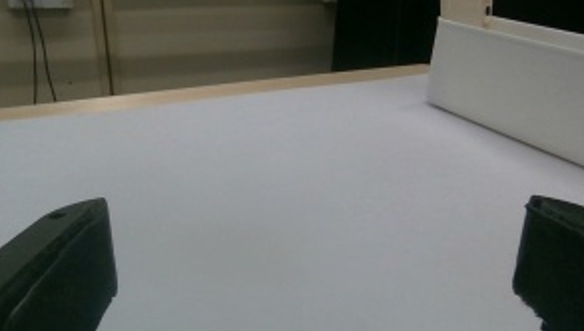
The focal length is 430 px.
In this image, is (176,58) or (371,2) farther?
(176,58)

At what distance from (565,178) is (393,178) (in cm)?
15.4

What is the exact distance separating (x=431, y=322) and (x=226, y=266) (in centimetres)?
11.1

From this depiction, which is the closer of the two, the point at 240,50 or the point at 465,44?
the point at 465,44

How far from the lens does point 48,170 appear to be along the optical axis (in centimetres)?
30.3

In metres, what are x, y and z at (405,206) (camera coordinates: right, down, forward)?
(0.080, 0.029, 0.311)

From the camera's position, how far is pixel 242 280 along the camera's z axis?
0.750 ft

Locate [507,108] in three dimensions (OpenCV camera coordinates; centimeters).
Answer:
(20.9, -5.5, 43.3)

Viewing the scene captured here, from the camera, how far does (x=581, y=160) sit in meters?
0.39

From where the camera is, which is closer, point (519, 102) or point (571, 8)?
point (519, 102)

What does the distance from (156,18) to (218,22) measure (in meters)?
0.23

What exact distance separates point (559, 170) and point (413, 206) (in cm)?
16.7

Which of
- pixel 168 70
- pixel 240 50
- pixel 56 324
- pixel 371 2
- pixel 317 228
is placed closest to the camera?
pixel 56 324

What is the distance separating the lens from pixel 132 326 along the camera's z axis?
0.19m

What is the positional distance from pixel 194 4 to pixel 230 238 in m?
1.44

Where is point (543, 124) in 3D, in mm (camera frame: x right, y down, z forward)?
(230, -37, 409)

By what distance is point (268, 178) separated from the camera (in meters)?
0.33

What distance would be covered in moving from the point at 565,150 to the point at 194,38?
1397 millimetres

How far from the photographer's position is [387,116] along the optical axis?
18.30 inches

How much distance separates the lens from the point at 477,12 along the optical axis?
1.705 feet

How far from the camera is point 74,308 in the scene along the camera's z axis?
7.3 centimetres

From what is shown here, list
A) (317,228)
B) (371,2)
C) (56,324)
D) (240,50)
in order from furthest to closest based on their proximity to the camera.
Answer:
(240,50) → (371,2) → (317,228) → (56,324)

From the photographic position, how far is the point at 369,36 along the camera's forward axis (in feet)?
4.93
